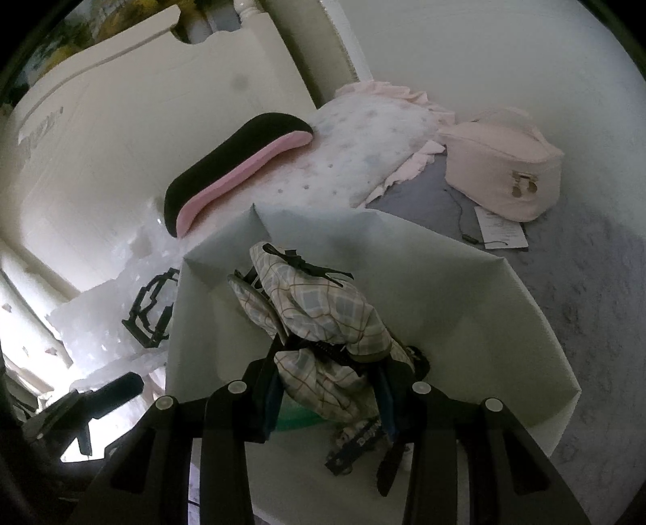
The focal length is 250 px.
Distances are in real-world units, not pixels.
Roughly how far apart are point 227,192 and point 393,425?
18.06 inches

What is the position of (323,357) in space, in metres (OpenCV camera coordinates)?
(-0.003, 0.031, 0.093)

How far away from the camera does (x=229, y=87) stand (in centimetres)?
45.8

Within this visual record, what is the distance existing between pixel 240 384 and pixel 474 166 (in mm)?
387

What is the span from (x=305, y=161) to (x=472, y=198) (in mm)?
309

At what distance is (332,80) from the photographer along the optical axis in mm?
572

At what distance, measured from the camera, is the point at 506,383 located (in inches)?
4.68

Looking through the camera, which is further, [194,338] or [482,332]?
[194,338]

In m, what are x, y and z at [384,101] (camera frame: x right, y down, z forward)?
(0.126, -0.409, 0.460)

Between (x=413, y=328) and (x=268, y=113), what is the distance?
1.700ft

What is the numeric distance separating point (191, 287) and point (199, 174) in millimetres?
319

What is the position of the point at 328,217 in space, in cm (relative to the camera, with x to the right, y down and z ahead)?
(-0.1, -5.4, 21.7)

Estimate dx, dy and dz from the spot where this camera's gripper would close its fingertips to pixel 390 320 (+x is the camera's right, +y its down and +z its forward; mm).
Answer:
(59, 7, 114)

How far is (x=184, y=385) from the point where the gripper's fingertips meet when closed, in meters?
0.123

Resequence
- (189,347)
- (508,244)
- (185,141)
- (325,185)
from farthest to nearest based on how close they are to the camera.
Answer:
(185,141)
(325,185)
(508,244)
(189,347)

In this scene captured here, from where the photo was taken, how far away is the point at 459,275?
0.519 feet

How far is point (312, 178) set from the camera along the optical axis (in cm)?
42.5

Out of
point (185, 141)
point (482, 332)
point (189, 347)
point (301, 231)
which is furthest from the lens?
point (185, 141)

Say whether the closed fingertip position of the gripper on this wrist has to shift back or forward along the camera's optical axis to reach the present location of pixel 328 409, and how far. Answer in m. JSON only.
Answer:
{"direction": "back", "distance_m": 0.039}

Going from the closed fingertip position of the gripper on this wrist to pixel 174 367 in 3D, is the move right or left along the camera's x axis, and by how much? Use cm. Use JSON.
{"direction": "left", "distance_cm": 12.0}

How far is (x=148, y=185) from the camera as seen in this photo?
1.532 feet

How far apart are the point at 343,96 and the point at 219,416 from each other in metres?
0.700

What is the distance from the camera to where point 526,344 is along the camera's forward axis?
104 mm

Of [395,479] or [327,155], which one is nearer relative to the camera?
[395,479]

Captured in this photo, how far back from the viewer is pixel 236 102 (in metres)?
0.493

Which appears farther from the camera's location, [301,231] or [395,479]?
[301,231]

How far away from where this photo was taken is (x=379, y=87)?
0.473m
